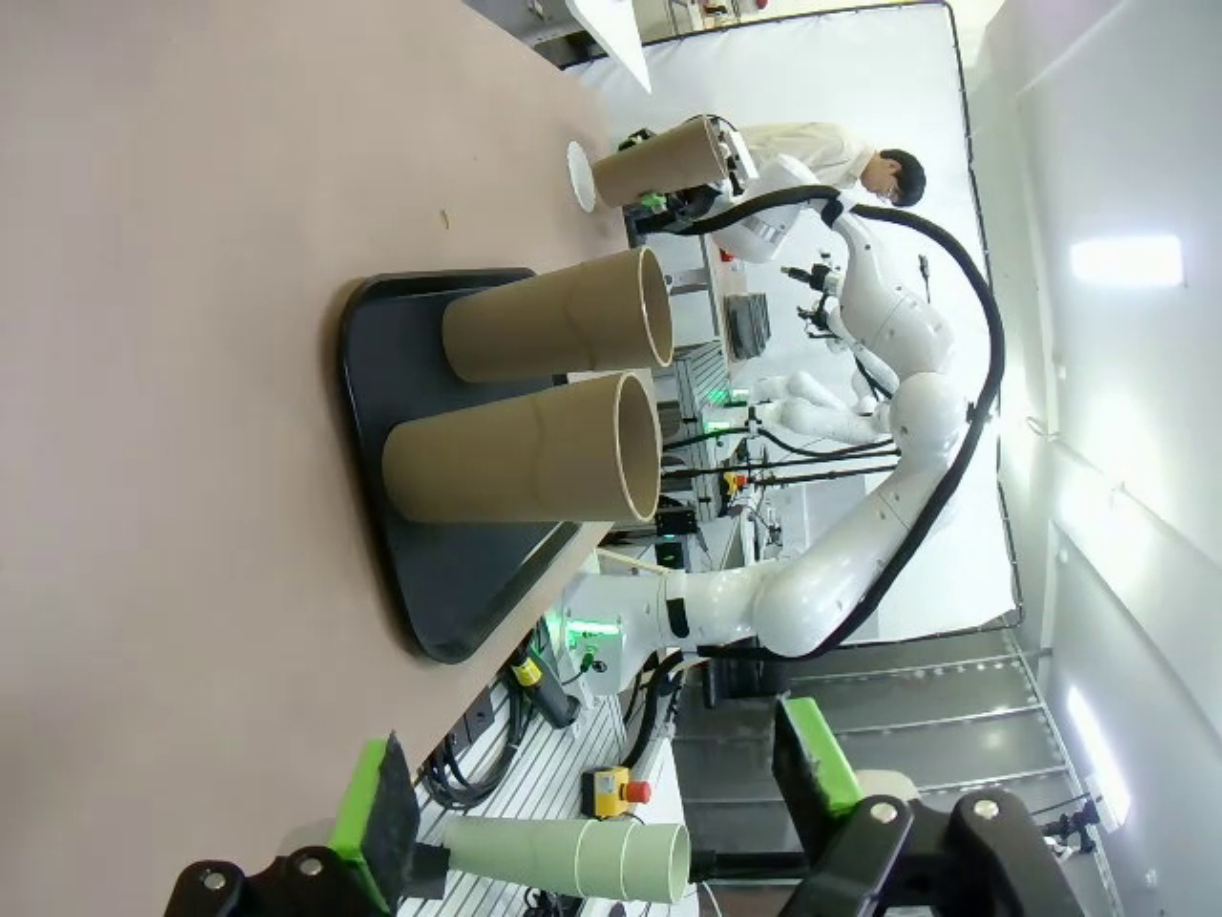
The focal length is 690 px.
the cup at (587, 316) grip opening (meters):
0.072
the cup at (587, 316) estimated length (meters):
0.168
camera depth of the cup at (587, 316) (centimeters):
45.5
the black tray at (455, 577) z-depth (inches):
19.2
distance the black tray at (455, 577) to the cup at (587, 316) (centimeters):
20.6
